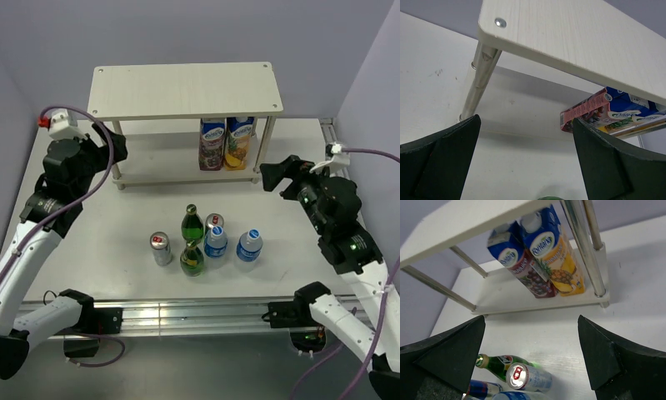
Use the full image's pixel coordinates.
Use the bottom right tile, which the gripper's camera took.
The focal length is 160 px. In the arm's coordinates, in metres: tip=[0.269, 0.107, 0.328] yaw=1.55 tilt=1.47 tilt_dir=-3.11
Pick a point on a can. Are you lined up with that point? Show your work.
Can: pixel (524, 377)
Where the gripper would land if lowered straight down: (600, 372)
Offset right in the image ≈ -0.127 m
Offset up in the image ≈ -0.018 m
Image right, in the arm's axes = (cos(yaw), sin(yaw)) = (cos(1.55), sin(1.55)) = (0.021, 1.000)
Image up, in the arm's axes = (-sin(yaw), cos(yaw)) = (-1.000, 0.021)
Move = offset right * image right + offset up * image up = -0.127 * (0.021, 1.000) + (-0.018) * (-1.000, 0.021) = (0.015, -0.127) m
Target = tip + move = (0.269, 0.107) + (0.015, -0.127) = (0.284, -0.020) m
Distance to move = sqrt(0.015^2 + (-0.127)^2) = 0.128 m
Lined up (within 0.02 m)? 0.128 >= 0.02, so no
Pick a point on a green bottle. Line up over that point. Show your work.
Green bottle: pixel (497, 362)
Where the gripper would land if lowered straight down: (600, 372)
Offset right in the image ≈ -0.189 m
Offset up in the image ≈ 0.014 m
Image right, in the arm's axes = (cos(yaw), sin(yaw)) = (cos(1.55), sin(1.55)) = (0.021, 1.000)
Image up, in the arm's axes = (-sin(yaw), cos(yaw)) = (-1.000, 0.021)
Move = offset right * image right + offset up * image up = -0.189 * (0.021, 1.000) + 0.014 * (-1.000, 0.021) = (-0.018, -0.189) m
Target = tip + move = (0.269, 0.107) + (-0.018, -0.189) = (0.251, -0.082) m
Distance to move = sqrt((-0.018)^2 + (-0.189)^2) = 0.190 m
Lined up before the move (within 0.02 m)? 0.190 >= 0.02, so no
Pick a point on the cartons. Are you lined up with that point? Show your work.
Cartons: pixel (541, 262)
Where the gripper would land if lowered straight down: (600, 372)
Offset right in the image ≈ -0.040 m
Offset up in the image ≈ 0.183 m
Image right, in the arm's axes = (cos(yaw), sin(yaw)) = (cos(1.55), sin(1.55)) = (0.021, 1.000)
Image up, in the arm's axes = (-sin(yaw), cos(yaw)) = (-1.000, 0.021)
Move = offset right * image right + offset up * image up = -0.040 * (0.021, 1.000) + 0.183 * (-1.000, 0.021) = (-0.184, -0.036) m
Target = tip + move = (0.269, 0.107) + (-0.184, -0.036) = (0.085, 0.071) m
Distance to move = sqrt((-0.184)^2 + (-0.036)^2) = 0.187 m
Lined up (within 0.02 m)? 0.187 >= 0.02, so no
